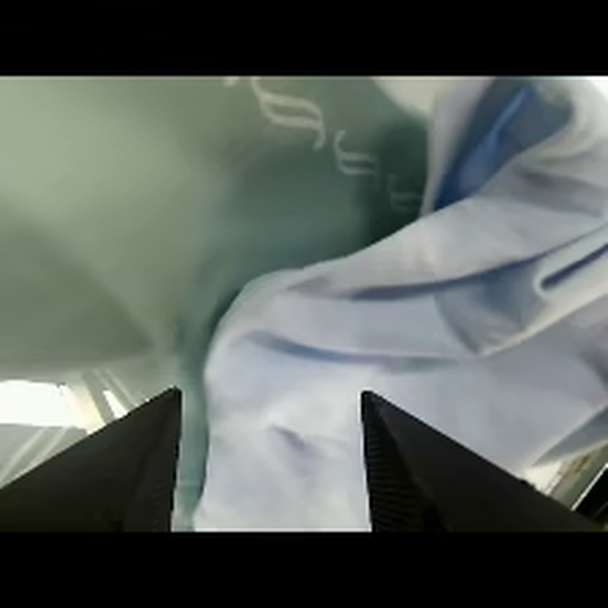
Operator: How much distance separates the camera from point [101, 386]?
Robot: 17.0cm
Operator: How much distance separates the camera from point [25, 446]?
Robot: 16.3cm
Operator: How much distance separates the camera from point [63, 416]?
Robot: 16.7cm
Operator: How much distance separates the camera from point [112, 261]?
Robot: 15.2cm
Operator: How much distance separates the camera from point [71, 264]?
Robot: 14.5cm
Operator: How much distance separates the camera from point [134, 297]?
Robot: 16.2cm
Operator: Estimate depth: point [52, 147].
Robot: 12.8cm
